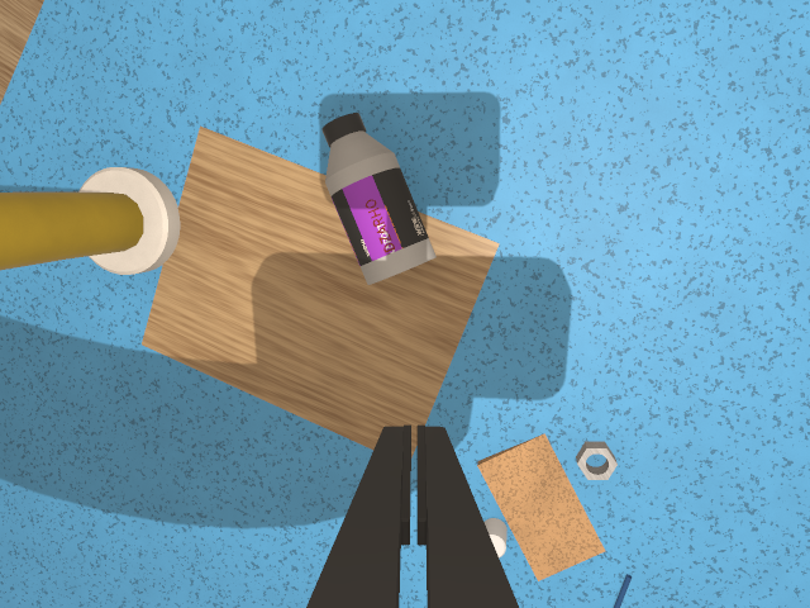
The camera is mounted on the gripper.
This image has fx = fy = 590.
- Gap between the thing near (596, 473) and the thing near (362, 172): 19 cm
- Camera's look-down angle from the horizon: 75°
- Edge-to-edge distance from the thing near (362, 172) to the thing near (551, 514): 17 cm
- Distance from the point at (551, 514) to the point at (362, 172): 31 cm
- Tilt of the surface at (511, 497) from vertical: 81°
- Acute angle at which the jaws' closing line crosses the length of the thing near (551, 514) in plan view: 61°
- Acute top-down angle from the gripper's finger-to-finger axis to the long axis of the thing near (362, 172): 67°
